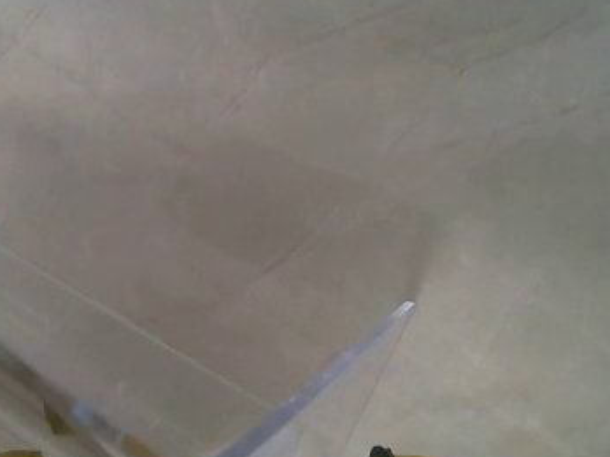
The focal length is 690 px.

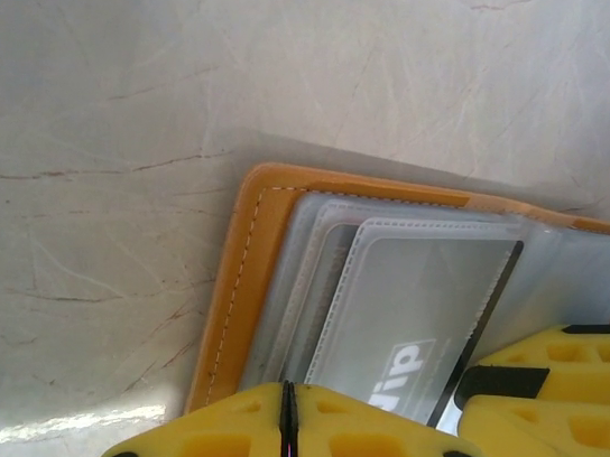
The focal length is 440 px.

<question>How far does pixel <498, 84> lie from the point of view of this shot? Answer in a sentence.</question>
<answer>The camera depth at pixel <498, 84> is 101 mm.</answer>
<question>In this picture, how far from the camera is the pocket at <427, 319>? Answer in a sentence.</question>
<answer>The distance between the lens and the pocket at <427, 319> is 109 mm.</answer>
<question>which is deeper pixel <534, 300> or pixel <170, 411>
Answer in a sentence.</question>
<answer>Between pixel <170, 411> and pixel <534, 300>, the one that lies farther from the camera is pixel <534, 300>.</answer>
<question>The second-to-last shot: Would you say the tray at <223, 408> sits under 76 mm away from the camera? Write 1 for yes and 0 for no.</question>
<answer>0</answer>
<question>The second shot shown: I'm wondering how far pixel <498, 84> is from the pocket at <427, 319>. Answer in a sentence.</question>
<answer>Taking depth into account, the pocket at <427, 319> and pixel <498, 84> are 57 mm apart.</answer>
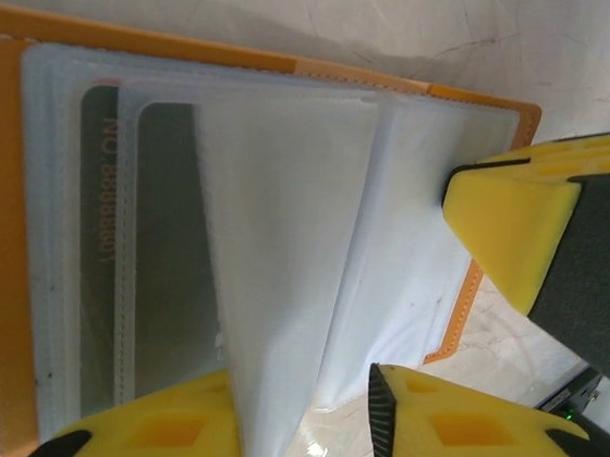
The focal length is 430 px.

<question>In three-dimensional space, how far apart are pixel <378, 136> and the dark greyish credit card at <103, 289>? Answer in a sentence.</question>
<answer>The distance separating pixel <378, 136> and the dark greyish credit card at <103, 289> is roughly 73 mm.</answer>
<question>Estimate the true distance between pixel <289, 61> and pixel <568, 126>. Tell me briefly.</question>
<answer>Straight-line distance, pixel <289, 61> to pixel <568, 126>: 149 mm.</answer>
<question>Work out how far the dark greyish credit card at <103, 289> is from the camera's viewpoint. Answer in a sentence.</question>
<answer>The depth of the dark greyish credit card at <103, 289> is 90 mm.</answer>
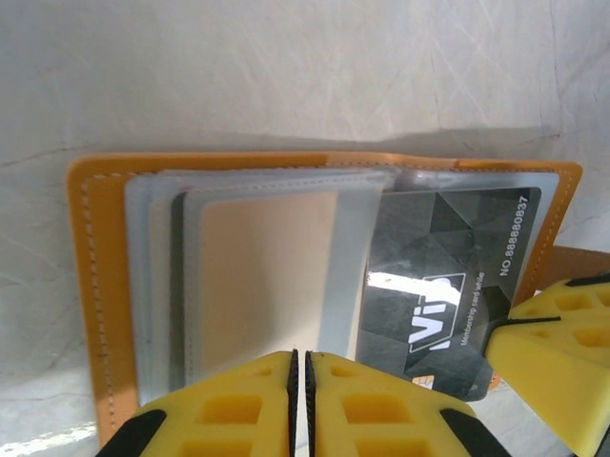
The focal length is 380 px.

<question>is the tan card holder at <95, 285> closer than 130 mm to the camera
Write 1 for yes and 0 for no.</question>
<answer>1</answer>
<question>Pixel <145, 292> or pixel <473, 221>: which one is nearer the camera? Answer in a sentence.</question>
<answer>Of pixel <145, 292> and pixel <473, 221>, the one in front from the camera's view is pixel <145, 292>.</answer>
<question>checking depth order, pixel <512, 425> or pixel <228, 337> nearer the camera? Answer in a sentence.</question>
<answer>Between pixel <512, 425> and pixel <228, 337>, the one more in the foreground is pixel <228, 337>.</answer>
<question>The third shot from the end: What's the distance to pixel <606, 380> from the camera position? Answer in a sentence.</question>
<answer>In camera coordinates, pixel <606, 380> has a depth of 119 mm.</answer>
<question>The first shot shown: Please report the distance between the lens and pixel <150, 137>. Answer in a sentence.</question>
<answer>Along the camera's viewing axis, pixel <150, 137> is 155 mm out.</answer>
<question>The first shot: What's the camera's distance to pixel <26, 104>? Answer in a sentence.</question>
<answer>The distance between the lens and pixel <26, 104> is 165 mm.</answer>
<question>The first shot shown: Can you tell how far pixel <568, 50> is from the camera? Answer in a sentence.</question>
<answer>Looking through the camera, pixel <568, 50> is about 131 mm away.</answer>
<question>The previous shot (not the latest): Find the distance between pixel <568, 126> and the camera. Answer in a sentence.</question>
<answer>The distance between the camera and pixel <568, 126> comes out to 181 mm.</answer>
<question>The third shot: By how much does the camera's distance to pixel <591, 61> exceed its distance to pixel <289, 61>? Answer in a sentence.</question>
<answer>The depth gap between pixel <289, 61> and the farther pixel <591, 61> is 78 mm.</answer>
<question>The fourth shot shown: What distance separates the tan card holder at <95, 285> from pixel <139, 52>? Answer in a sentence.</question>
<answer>distance from the tan card holder at <95, 285> to pixel <139, 52> is roughly 49 mm</answer>
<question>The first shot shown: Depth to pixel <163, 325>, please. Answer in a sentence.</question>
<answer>Relative to the camera, pixel <163, 325> sits at a depth of 157 mm.</answer>
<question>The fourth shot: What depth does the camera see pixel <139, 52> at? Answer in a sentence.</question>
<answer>Measured from the camera, pixel <139, 52> is 71 mm away.</answer>
